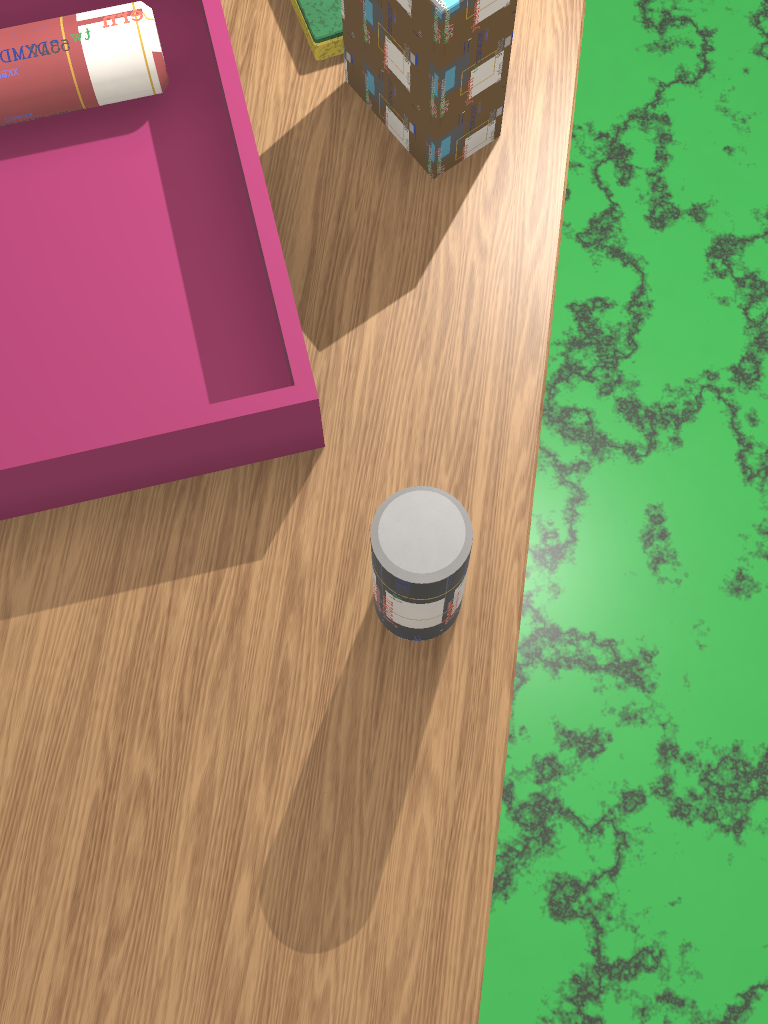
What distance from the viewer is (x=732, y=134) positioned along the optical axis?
180.6 cm

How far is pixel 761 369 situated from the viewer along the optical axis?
169.1 cm

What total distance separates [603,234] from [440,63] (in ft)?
3.31

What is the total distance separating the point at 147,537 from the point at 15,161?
0.29m

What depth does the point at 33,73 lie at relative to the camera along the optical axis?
86.7 cm

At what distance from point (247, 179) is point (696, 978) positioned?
41.29 inches

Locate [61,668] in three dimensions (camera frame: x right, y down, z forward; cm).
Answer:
(-19.4, 9.4, 79.4)

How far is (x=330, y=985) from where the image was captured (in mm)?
734

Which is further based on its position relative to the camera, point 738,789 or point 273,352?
point 738,789

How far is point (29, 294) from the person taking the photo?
2.865 feet

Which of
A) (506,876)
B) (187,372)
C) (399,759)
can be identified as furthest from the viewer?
(506,876)

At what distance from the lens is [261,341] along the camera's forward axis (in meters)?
0.86

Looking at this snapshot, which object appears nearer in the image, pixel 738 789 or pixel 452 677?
pixel 452 677

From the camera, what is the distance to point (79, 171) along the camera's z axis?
0.90 metres

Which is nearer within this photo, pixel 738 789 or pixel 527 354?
pixel 527 354

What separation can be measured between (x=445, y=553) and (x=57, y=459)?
24.1 centimetres

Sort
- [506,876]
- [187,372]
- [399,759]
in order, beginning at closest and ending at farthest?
[399,759] < [187,372] < [506,876]

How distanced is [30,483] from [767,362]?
116.2cm

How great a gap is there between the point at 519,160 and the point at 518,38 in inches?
3.98

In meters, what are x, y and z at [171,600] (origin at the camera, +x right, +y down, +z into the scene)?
(-0.130, 0.054, 0.807)

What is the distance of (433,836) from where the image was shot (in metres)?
0.76

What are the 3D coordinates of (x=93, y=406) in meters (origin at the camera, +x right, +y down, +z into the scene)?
(-0.186, -0.068, 0.847)

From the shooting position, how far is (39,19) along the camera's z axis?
3.102ft
